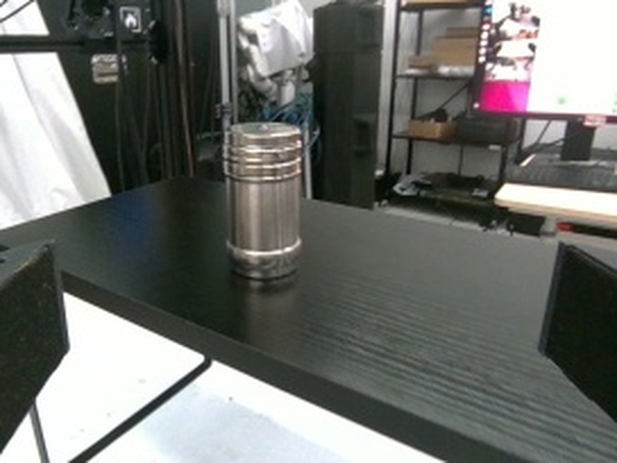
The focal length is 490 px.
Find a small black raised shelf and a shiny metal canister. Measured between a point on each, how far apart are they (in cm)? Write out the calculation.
Small black raised shelf: at (411, 307), depth ~ 24.0 cm
Shiny metal canister: at (264, 200), depth ~ 25.5 cm
Gap across the image ~ 8.9 cm
Depth gap = 25.5 - 24.0 = 1.5 cm
Distance = sqrt(gap across the image**2 + depth gap**2) = sqrt(8.9**2 + 1.5**2) = 9.0 cm
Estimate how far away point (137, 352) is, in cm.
58.0
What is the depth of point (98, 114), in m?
2.03
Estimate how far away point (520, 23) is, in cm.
140.0
